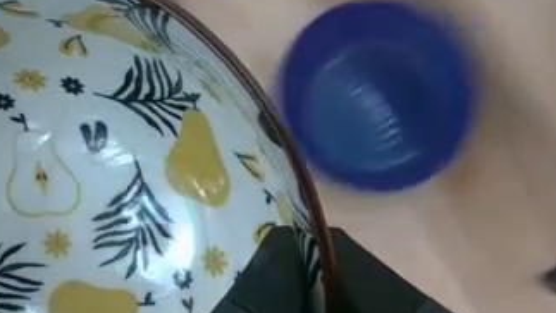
**Let me know the depth of point (365,88).**
37.5 cm

**What distance separates point (358,2) from the camera?**
33.8 cm

**Depth ordering question: point (188,4) in front of point (377,9) relative to the camera? (yes/no)**
no

**Check whether point (255,105) lies at a greater depth than point (11,210). (yes/no)**
no

**Please verify whether the lens is less than 20 cm from point (241,177). (yes/no)**
yes

